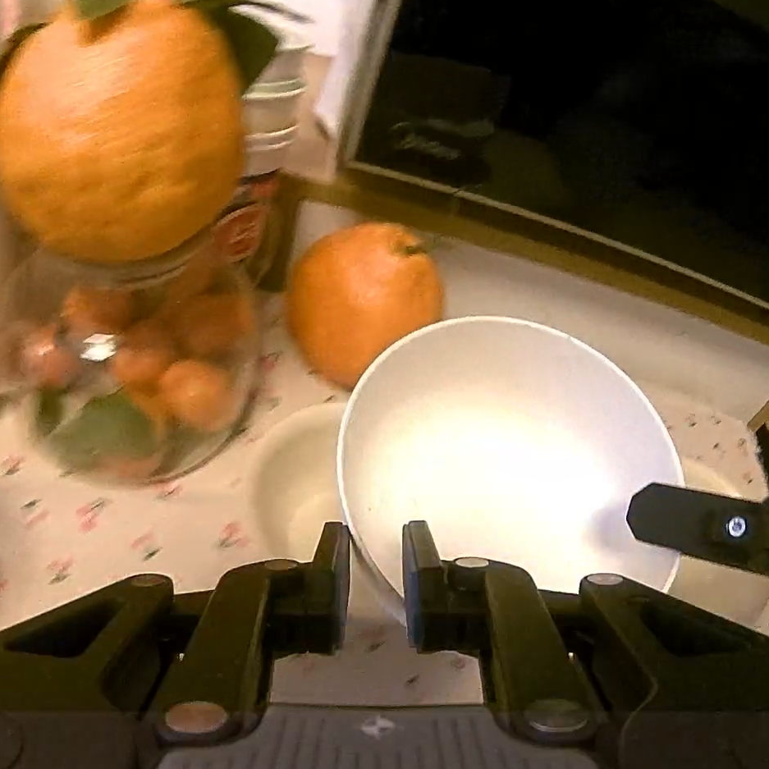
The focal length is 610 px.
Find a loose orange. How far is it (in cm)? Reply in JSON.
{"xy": [363, 303], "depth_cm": 32.4}
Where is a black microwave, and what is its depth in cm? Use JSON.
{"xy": [667, 69], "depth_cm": 26.5}
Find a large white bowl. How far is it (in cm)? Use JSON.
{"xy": [503, 446], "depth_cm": 20.6}
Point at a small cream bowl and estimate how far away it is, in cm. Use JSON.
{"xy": [294, 487], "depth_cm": 30.5}
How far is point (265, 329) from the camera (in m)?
0.383
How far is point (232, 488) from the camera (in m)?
0.302
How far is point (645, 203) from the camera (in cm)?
32.8
